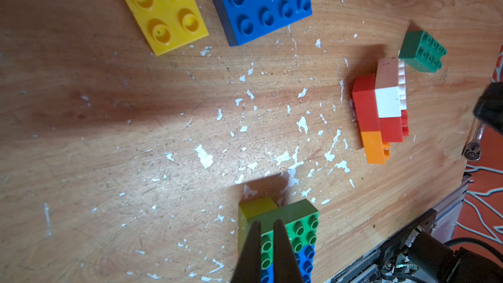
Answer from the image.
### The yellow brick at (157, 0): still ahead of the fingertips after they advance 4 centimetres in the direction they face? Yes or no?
yes

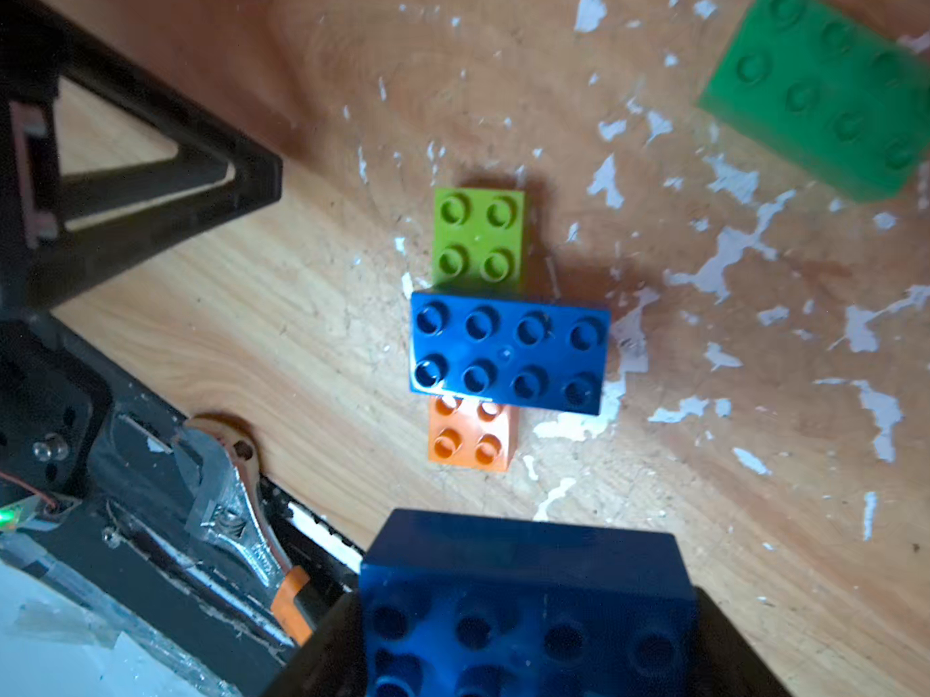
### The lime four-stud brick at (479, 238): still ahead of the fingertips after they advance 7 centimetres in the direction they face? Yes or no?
yes

